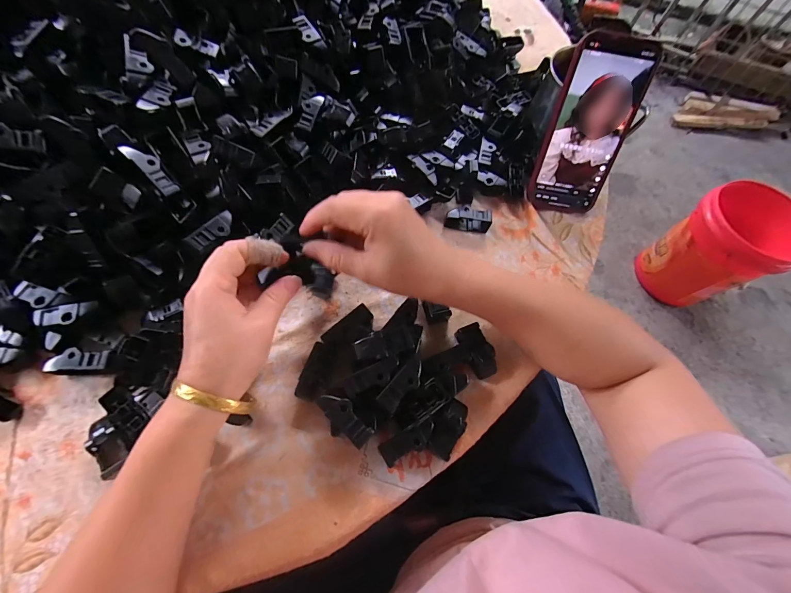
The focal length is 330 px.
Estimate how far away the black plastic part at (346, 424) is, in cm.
24.9
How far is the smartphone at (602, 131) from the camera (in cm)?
33.6
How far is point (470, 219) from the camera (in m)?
0.351
